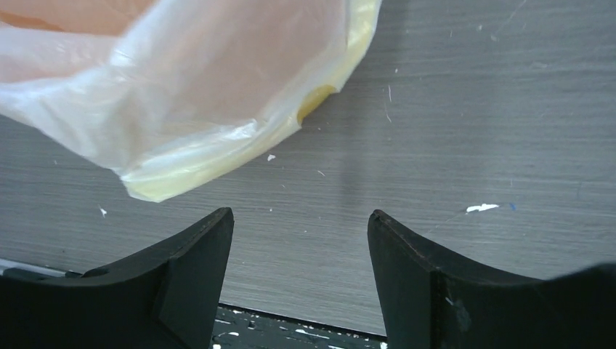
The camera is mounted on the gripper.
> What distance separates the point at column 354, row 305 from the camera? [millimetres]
356 mm.
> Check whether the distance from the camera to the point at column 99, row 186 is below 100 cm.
Yes.
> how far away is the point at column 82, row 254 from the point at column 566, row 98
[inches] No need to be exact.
25 in.
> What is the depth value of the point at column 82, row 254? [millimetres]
478 mm.
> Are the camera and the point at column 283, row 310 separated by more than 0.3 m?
Yes.
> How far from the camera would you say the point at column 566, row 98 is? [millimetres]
291 mm.
